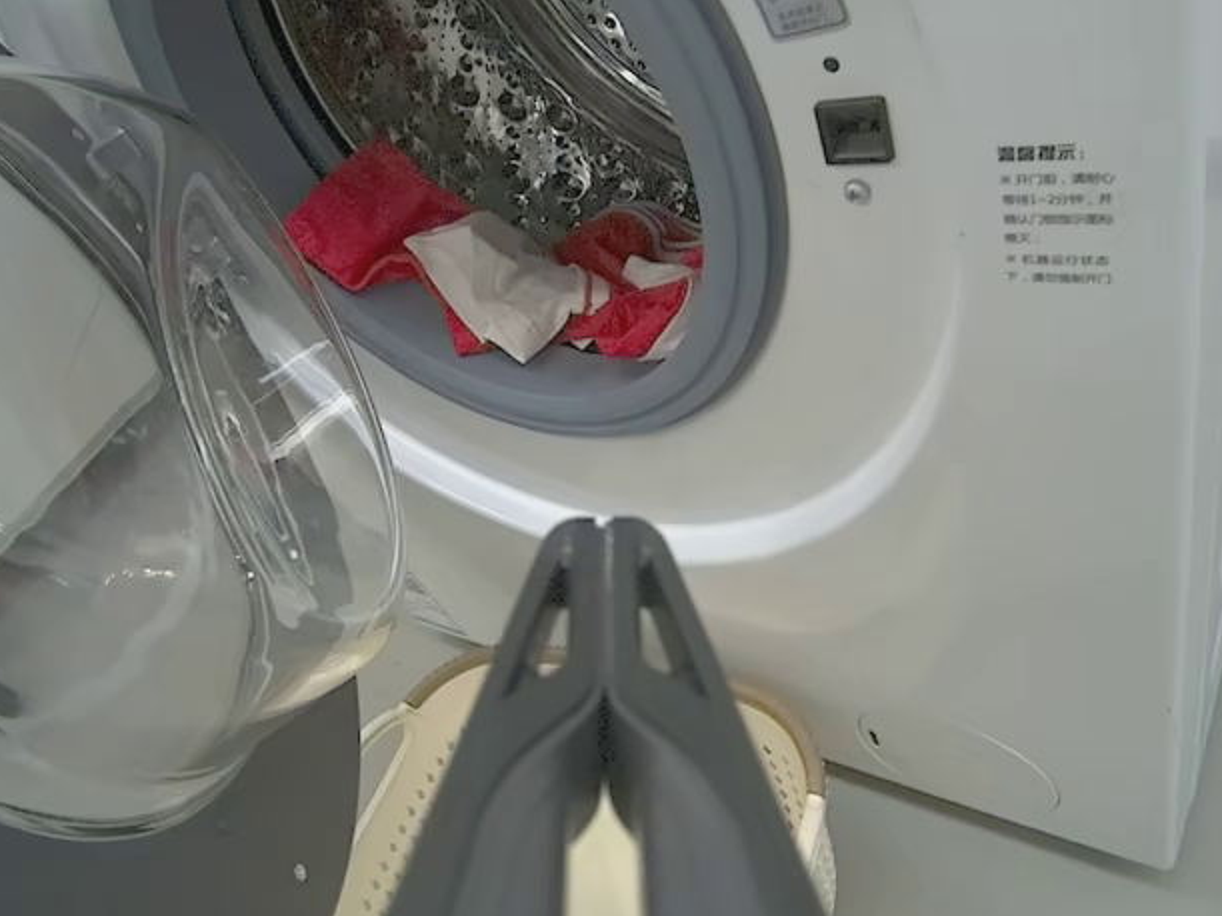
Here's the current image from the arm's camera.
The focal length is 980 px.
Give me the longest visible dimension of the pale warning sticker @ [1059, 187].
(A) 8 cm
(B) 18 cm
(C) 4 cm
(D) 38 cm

(C) 4 cm

